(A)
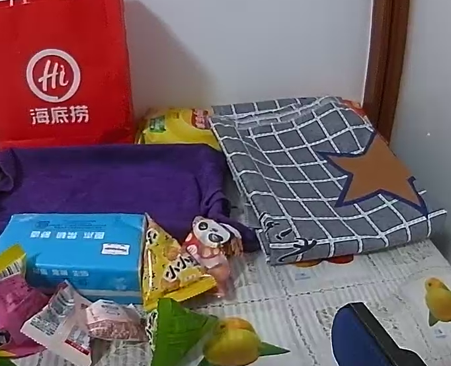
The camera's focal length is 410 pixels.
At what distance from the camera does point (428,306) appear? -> About 39.6 centimeters from the camera.
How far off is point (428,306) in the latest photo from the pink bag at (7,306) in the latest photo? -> I get 42.4 centimeters.
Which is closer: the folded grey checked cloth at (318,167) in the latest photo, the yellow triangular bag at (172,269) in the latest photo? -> It looks like the yellow triangular bag is nearer.
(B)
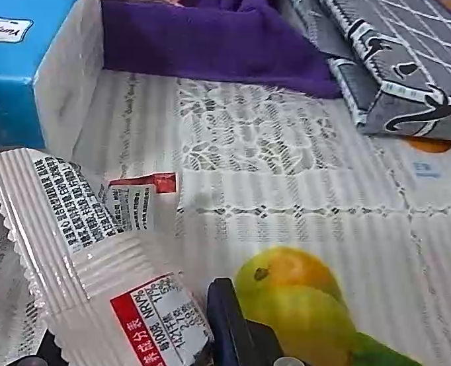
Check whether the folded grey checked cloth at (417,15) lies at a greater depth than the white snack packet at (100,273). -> Yes.
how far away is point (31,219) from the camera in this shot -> 7.7 centimeters from the camera.
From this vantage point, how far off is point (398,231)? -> 16.4 centimeters, roughly.
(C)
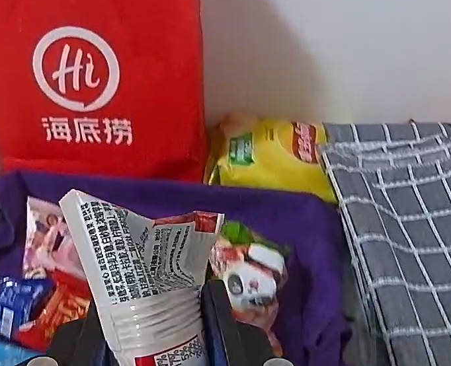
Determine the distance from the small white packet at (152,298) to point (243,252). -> Estimated: 20.4 centimeters.
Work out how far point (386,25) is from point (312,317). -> About 33.5 centimeters.
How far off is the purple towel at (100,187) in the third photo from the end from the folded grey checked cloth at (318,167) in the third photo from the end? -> Around 32.3 centimeters, point to point.
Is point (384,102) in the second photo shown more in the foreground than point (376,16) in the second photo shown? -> Yes.
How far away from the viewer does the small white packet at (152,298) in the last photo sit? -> I'd estimate 8.9 centimeters.
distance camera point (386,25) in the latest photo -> It's roughly 42.7 centimeters from the lens.
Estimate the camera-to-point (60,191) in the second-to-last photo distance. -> Its depth is about 8.3 centimeters.
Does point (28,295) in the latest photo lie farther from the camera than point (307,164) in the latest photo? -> No.
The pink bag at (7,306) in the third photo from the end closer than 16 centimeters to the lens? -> No.
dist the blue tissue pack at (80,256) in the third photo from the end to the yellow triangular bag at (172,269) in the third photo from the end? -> My estimate is 8.9 centimeters.
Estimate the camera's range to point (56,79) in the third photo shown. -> I'd estimate 34.5 centimeters.
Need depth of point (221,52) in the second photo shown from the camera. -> Close to 20.0 centimeters.
